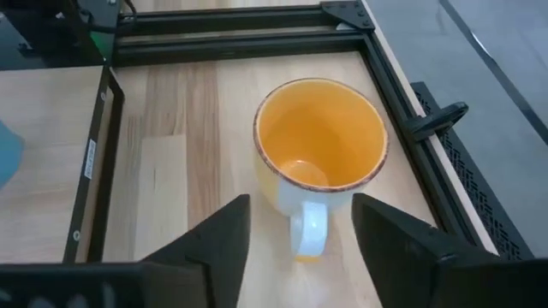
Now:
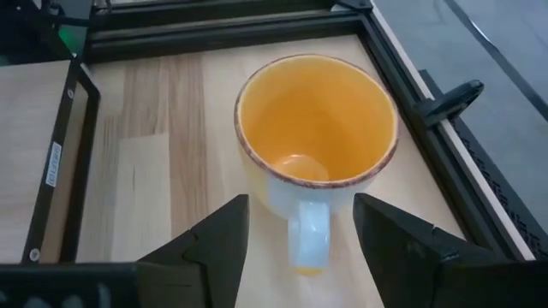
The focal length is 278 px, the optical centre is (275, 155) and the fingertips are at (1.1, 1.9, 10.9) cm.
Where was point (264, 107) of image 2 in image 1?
[276, 120]
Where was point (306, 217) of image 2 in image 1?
[308, 215]
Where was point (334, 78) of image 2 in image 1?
[336, 99]
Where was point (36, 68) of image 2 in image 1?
[73, 72]
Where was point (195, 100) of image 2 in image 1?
[210, 105]
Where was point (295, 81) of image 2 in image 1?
[304, 100]
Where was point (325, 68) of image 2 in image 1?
[329, 90]
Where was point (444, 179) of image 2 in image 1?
[428, 186]
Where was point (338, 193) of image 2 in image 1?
[336, 196]
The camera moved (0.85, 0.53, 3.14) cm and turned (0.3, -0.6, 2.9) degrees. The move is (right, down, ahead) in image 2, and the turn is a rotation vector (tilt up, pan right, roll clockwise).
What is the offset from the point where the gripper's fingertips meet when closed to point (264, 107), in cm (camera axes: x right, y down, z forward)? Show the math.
Same point in image 1: (276, 120)
Lens distortion: small
With the camera's turn undone = (276, 120) rotated by (-0.3, 0.6, -2.9) degrees = (277, 121)
Disparity in y = 121 - 107 = 14 px
Pixels from centre = 121 - 155 = -34 px
Depth = (focal length * move down - pixels from centre * move ahead) / disparity = (278 * 0.53 - (-34) * 3.14) / 14 = (147.34 - (-106.76)) / 14 = 254.1 / 14 = 18.1 cm
Right of the camera = (x - centre x) * depth / focal length = (264 - 275) * 18.1 / 278 = -0.7 cm
Down from the camera = (y - centre y) * depth / focal length = (107 - 155) * 18.1 / 278 = -3.1 cm
From the fingertips = (right, down, depth) - fingertips = (-0.7, -3.1, 18.1) - (1.1, 1.9, 10.9) = (-1.8, -5.0, 7.2) cm
Would closing now pinch that exact spot? no
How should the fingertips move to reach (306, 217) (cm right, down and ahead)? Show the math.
Same point in image 1: (308, 215)
Lens distortion: small
With the camera's turn undone = (308, 215) rotated by (-0.3, 0.6, -2.9) degrees = (314, 215)
Disparity in x = 314 - 306 = 8 px, too small to triangulate
Estimated depth: about 14.1 cm
Right of the camera = (x - centre x) * depth / focal length = (306 - 275) * 14.1 / 278 = 1.6 cm
Down from the camera = (y - centre y) * depth / focal length = (217 - 155) * 14.1 / 278 = 3.1 cm
From the fingertips = (right, down, depth) - fingertips = (1.6, 3.1, 14.1) - (1.1, 1.9, 10.9) = (0.5, 1.2, 3.2) cm
Would closing now pinch that exact spot? no
